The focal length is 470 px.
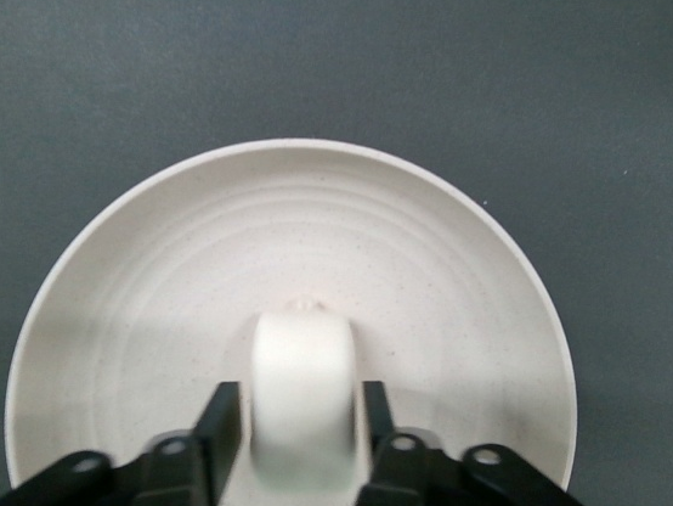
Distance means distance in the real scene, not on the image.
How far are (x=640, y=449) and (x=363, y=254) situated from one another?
5.56 inches

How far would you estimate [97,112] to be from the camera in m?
0.181

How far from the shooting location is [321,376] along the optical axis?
15.6 cm

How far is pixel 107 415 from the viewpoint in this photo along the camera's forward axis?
171 mm

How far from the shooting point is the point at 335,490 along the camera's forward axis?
160 mm

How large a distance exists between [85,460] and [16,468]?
0.232ft

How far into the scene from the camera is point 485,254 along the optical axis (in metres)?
0.169

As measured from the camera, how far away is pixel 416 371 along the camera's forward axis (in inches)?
7.26

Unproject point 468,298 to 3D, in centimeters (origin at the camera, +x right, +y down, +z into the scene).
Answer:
(5.0, 1.7, 17.8)

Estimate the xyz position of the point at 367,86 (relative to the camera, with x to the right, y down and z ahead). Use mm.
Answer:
(12, -65, 184)

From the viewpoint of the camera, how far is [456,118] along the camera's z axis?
186mm

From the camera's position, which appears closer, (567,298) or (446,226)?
(446,226)

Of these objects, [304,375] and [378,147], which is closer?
[304,375]

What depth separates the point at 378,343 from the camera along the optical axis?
183 millimetres

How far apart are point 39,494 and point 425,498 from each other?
8.3cm

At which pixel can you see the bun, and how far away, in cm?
[304, 378], 15.5 cm

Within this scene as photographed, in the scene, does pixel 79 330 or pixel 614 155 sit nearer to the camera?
pixel 79 330

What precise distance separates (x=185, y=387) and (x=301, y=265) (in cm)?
6.4
